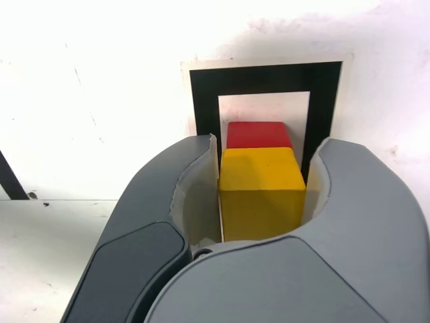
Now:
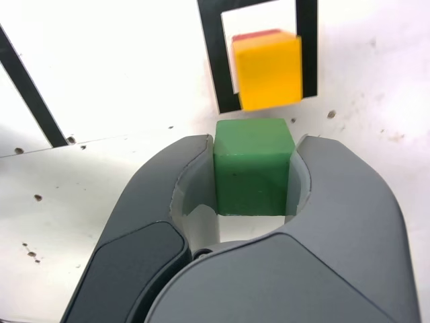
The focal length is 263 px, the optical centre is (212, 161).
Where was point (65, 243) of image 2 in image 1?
[21, 287]
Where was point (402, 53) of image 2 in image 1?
[425, 166]
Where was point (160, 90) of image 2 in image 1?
[138, 163]
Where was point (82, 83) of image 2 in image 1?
[48, 142]
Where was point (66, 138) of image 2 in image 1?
[27, 193]
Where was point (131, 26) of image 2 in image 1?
[109, 94]
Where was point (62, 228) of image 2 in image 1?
[18, 274]
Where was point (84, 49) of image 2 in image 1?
[52, 109]
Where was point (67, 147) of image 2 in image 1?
[28, 202]
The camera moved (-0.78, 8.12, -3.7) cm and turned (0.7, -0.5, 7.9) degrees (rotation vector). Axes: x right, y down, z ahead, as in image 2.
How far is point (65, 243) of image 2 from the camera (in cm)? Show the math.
In image 1: (21, 287)
Lens distortion: small
With the camera's turn undone = (21, 287) rotated by (-0.7, 0.5, -7.9) degrees = (43, 315)
Parallax in y = 315 - 243 = 72 px
Pixels from centre = 315 - 161 = 154 px
Depth = (focal length · move down - pixels from centre · move ahead) / parallax = (263 · 8.12 - 154 · (-3.7)) / 72 = (2135.56 - (-569.8)) / 72 = 2705.36 / 72 = 37.6 cm
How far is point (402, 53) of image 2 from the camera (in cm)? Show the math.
In image 1: (425, 166)
Lens distortion: small
With the camera's turn undone = (425, 166) rotated by (-0.7, 0.5, -7.9) degrees = (428, 140)
Parallax in y = 140 - 53 = 87 px
Pixels from centre = 140 - 161 = -21 px
Depth = (focal length · move down - pixels from centre · move ahead) / parallax = (263 · 8.12 - (-21) · (-3.7)) / 87 = (2135.56 - 77.7) / 87 = 2057.86 / 87 = 23.7 cm
